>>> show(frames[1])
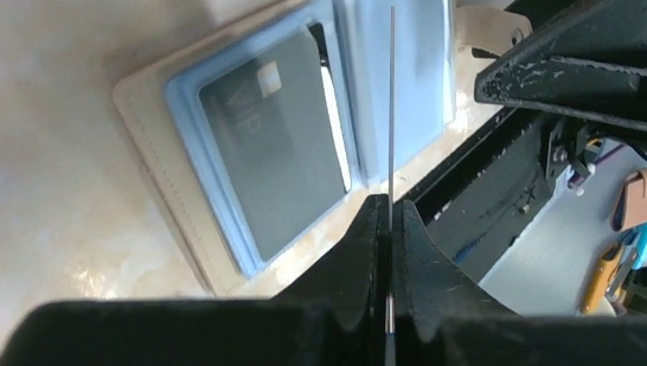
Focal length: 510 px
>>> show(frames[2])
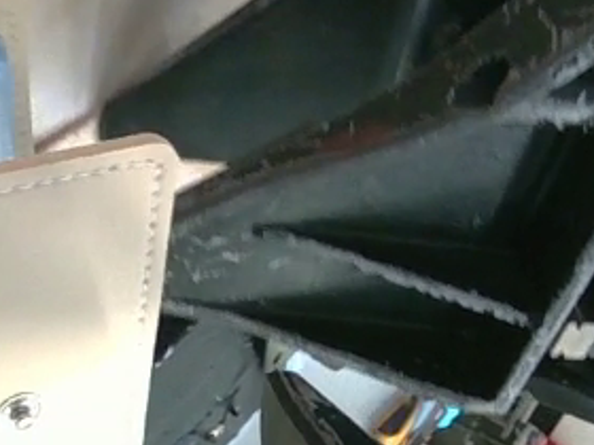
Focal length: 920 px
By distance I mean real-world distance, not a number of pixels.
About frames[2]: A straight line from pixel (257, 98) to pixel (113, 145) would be 3 in long.
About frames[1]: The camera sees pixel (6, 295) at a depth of 6 in.
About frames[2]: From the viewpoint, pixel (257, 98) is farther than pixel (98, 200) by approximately 3 in.
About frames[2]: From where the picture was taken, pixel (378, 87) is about 8 in away.
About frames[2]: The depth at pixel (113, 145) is 5 in.
